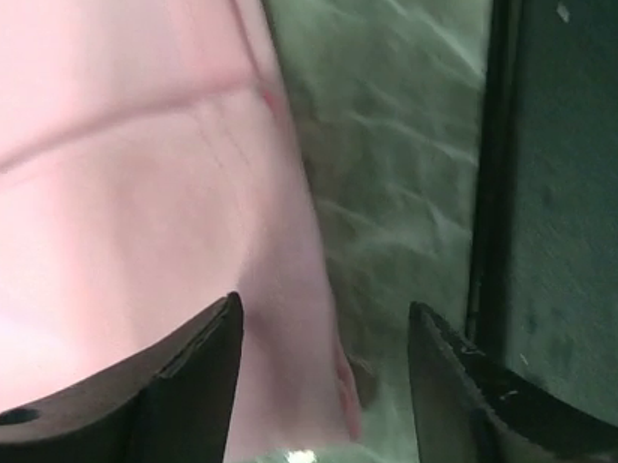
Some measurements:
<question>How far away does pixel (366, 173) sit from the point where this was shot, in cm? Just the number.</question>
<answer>14.9</answer>
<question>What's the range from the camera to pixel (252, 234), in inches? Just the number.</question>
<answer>6.2</answer>
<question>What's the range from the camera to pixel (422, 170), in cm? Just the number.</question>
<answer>14.5</answer>
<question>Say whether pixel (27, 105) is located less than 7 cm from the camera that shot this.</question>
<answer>No</answer>
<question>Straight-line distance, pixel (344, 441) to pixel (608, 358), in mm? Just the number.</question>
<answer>74</answer>
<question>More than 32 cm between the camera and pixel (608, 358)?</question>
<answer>No</answer>
